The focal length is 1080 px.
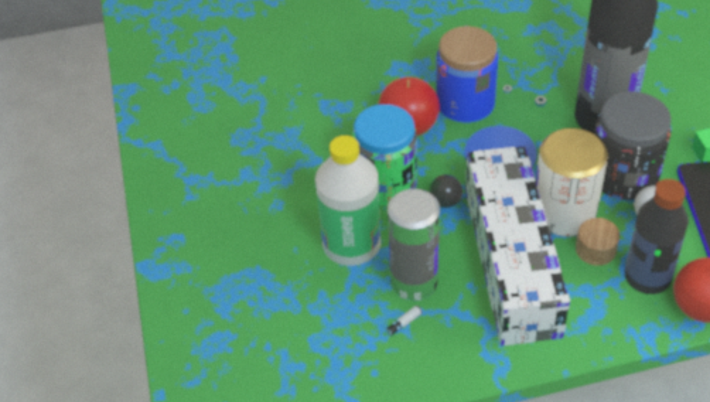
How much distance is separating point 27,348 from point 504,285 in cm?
129.0

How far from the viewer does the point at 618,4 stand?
1188 mm

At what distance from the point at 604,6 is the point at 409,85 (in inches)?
10.04

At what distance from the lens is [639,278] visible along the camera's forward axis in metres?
1.167

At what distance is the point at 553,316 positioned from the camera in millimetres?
1115

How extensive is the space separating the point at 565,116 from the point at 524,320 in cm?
35.2

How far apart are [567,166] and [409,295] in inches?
8.76

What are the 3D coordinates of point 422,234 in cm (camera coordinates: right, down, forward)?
(6.9, 3.4, 109.9)

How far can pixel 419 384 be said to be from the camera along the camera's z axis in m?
1.123

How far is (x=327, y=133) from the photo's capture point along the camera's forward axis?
53.62 inches

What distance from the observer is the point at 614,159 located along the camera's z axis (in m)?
1.220

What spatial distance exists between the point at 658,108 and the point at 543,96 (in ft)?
0.634

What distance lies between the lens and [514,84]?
1405 millimetres

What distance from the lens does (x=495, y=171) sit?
47.83 inches

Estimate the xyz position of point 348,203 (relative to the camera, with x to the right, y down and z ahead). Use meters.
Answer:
(-0.007, 0.002, 1.143)

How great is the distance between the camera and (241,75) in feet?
4.719

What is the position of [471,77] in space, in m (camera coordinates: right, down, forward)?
(0.141, -0.150, 1.296)

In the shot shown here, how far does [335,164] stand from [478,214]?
0.180m
